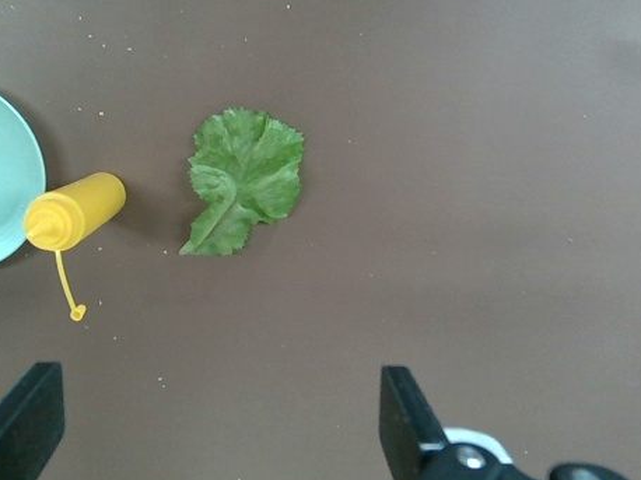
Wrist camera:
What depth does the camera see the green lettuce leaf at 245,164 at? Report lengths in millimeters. Somewhere near 547 mm.
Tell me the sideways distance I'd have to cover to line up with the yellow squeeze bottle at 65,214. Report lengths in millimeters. From here, 137 mm to the left.
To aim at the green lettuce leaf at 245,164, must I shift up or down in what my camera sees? In the picture, up.
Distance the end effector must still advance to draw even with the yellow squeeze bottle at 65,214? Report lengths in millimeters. 252 mm along the approach axis.
